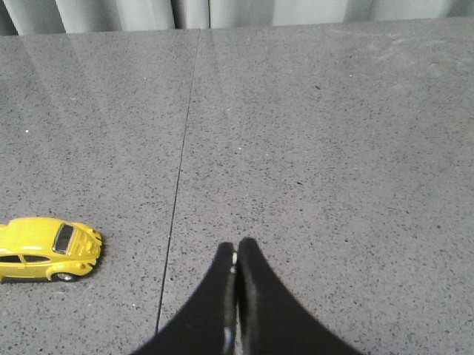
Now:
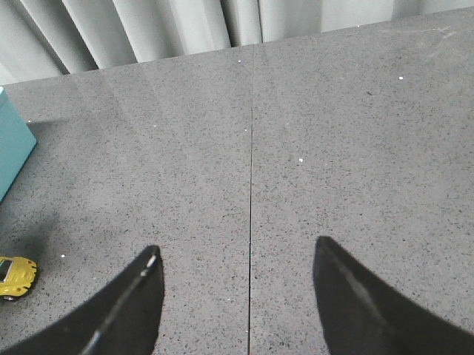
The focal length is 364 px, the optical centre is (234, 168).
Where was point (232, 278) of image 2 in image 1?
[142, 279]
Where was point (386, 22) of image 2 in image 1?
[338, 24]
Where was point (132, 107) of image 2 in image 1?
[49, 77]
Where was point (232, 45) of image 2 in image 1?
[176, 27]
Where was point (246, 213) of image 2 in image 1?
[170, 202]
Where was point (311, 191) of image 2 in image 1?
[248, 182]
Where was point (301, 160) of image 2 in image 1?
[239, 148]
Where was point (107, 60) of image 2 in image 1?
[29, 27]
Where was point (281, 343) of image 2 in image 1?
out of view
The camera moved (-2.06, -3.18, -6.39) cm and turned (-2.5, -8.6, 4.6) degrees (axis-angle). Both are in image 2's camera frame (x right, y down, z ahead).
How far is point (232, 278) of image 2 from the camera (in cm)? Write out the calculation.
Same point in image 1: (142, 279)
Lens distortion: small
Corrected for the turn = (142, 279) rotated by (2.5, 8.6, -4.6) degrees = (207, 264)
Shift in x = 207 - 232 = -25 px
Pixels from centre = 207 - 234 = -27 px
Depth = (focal length * move right - pixels from centre * move ahead) / shift = (364 * (-2.06) - (-27) * (-6.39)) / (-25) = (-749.84 - 172.53) / (-25) = -922.37 / (-25) = 36.9 cm
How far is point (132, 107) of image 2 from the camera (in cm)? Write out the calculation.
Same point in image 1: (49, 77)
Lens distortion: small
Corrected for the turn = (49, 77) rotated by (2.5, 8.6, -4.6) degrees = (105, 79)
Shift in y = 79 - 107 = -28 px
Pixels from centre = 79 - 168 = -89 px
Depth = (focal length * move down - pixels from centre * move ahead) / shift = (364 * (-3.18) - (-89) * (-6.39)) / (-28) = (-1157.52 - 568.71) / (-28) = -1726.23 / (-28) = 61.7 cm
